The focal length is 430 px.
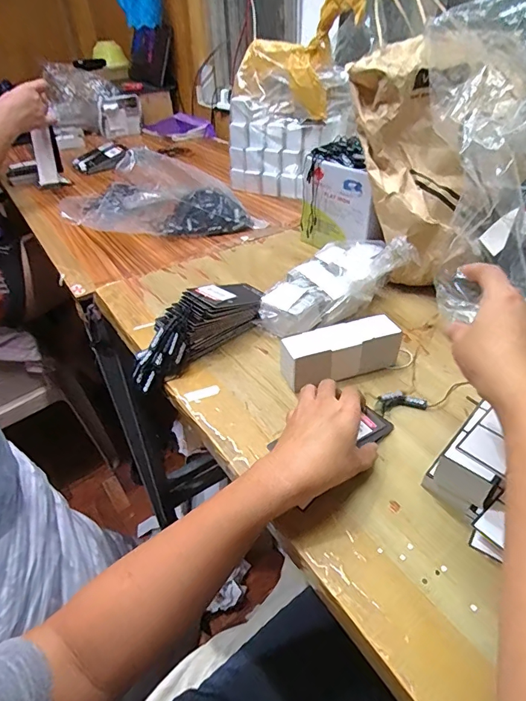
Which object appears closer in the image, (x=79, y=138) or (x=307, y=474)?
(x=307, y=474)

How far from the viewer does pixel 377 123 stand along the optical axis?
0.518m

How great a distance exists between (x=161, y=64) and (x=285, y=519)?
1537 mm

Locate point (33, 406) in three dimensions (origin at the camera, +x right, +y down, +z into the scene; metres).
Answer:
(-0.601, 0.148, 1.127)

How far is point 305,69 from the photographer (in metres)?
0.739

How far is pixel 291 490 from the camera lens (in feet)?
0.968

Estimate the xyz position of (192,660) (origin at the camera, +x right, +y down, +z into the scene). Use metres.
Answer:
(-0.084, 0.367, 0.508)

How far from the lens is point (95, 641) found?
282 mm

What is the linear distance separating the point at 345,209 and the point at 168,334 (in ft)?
1.095

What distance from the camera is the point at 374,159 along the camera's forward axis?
539 mm

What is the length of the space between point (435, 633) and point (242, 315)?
343mm

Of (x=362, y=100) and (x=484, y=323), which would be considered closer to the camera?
(x=484, y=323)

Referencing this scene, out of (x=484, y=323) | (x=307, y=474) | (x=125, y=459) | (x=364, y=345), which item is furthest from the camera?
(x=125, y=459)

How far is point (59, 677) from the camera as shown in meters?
0.271

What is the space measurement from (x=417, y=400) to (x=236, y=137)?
70.4 cm

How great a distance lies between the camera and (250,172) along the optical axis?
91.1 cm

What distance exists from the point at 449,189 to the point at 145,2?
1.212m

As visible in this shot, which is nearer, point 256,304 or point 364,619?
point 364,619

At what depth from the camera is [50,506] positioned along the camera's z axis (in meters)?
0.696

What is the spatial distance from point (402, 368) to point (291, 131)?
1.885 feet

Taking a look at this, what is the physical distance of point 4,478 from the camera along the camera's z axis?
0.548 meters

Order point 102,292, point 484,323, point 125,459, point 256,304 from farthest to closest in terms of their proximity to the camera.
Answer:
point 125,459, point 102,292, point 256,304, point 484,323

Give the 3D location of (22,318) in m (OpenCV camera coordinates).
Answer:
(-0.551, -0.074, 0.985)
